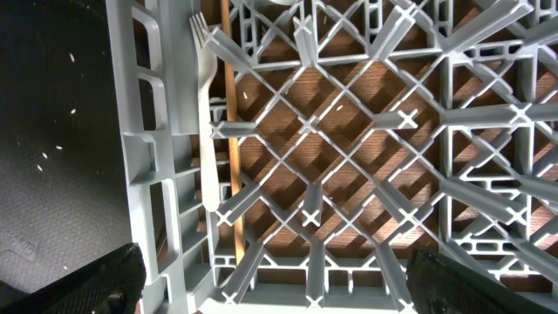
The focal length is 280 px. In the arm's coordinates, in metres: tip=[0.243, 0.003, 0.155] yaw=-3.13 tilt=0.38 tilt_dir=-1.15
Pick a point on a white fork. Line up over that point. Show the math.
White fork: at (210, 186)
Going straight down, the gripper lands at: (301, 191)
Error right in the image ≈ -0.078 m
Error up in the image ≈ -0.001 m
Image right, in the arm's axes = (cos(yaw), sin(yaw)) = (cos(-3.13), sin(-3.13)) = (-1.000, -0.012)
Image up, in the arm's axes = (-sin(yaw), cos(yaw)) = (0.012, -1.000)
Move = error right · image right + error up · image up = -0.078 · (-1.000, -0.012) + (-0.001) · (0.012, -1.000) = (0.078, 0.002) m
Goal = tip + move = (0.243, 0.003) + (0.078, 0.002) = (0.321, 0.005) m
Distance to move = √(0.078² + 0.002²) = 0.078 m
Already lined up (within 0.02 m)? 0.078 ≥ 0.02, so no
